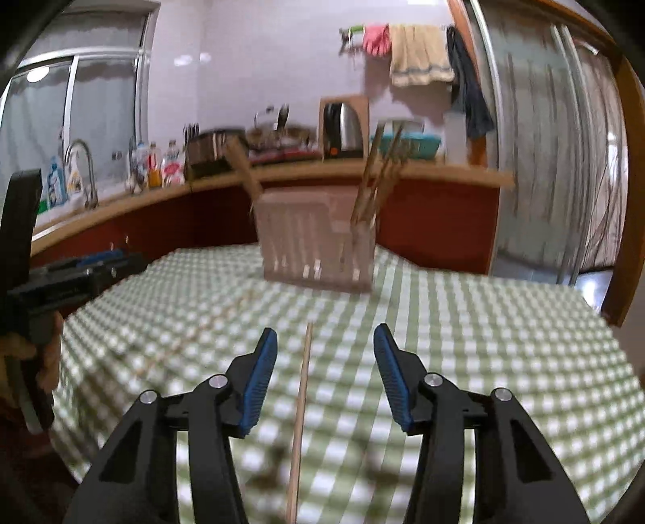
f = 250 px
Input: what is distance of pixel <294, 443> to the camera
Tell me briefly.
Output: The depth at pixel <294, 443> is 15.6 cm.
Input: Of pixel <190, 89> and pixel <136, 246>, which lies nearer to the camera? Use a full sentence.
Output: From the camera's viewpoint, the closer of pixel <190, 89> and pixel <136, 246> is pixel <136, 246>.
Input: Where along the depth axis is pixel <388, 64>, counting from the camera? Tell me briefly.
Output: The camera is separated from pixel <388, 64> by 86.0 cm.
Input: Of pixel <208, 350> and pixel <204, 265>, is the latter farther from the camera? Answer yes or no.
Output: Yes
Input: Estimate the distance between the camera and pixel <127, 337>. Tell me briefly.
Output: Pixel <127, 337> appears at a camera distance of 27.7 cm.
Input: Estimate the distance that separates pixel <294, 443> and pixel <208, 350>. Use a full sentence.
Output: The real-world distance between pixel <294, 443> and pixel <208, 350> is approximately 16.6 cm.
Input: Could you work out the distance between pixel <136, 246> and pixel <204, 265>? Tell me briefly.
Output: The 3D distance between pixel <136, 246> and pixel <204, 265> comes to 44.0 cm.
